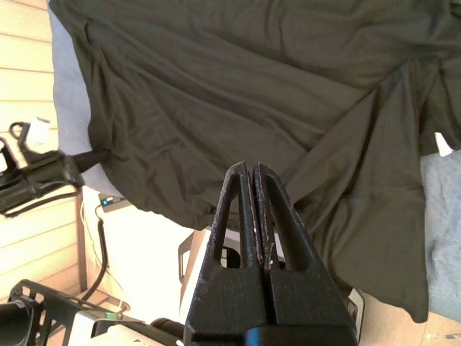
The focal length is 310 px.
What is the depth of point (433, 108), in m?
0.328
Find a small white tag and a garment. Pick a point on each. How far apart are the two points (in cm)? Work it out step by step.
Small white tag: at (444, 147), depth ≈ 33.1 cm
Garment: at (313, 87), depth ≈ 39.3 cm
Difference across the image ≈ 15.0 cm
Depth difference = 39.3 - 33.1 = 6.2 cm
Straight-line distance = √(difference across the image² + depth difference²) = √(15.0² + 6.2²) = 16.2 cm
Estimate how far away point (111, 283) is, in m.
1.684
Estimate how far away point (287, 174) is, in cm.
43.5
